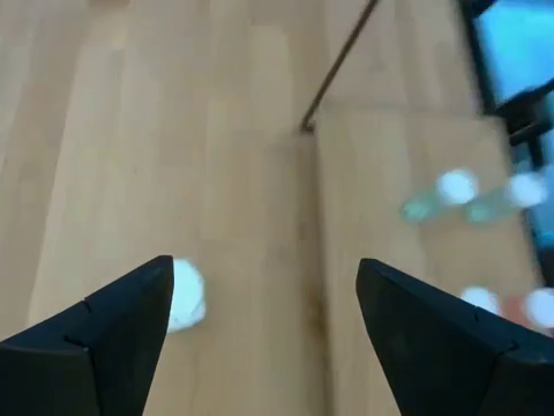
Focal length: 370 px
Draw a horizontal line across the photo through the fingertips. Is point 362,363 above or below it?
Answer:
below
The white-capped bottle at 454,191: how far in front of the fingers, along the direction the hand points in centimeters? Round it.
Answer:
17 centimeters
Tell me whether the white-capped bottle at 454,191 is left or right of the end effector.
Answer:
right
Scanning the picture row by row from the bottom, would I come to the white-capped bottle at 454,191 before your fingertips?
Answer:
no
